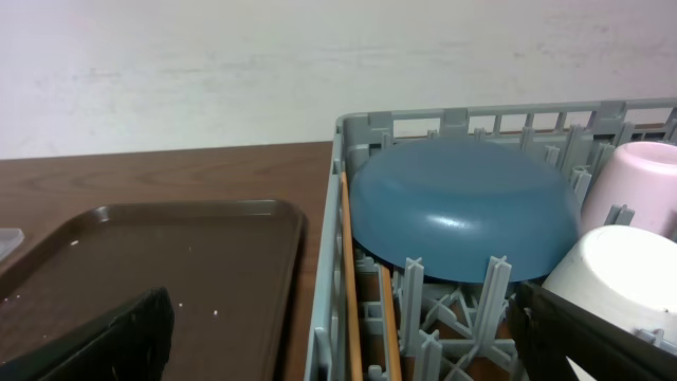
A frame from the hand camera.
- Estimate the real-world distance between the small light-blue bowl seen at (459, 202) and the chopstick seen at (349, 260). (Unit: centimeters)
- 9.1 centimeters
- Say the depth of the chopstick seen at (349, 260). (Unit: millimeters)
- 260 millimeters
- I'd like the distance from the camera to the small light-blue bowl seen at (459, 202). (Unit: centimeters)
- 24.1 centimeters
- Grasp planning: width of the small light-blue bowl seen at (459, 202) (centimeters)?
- 17.0 centimeters
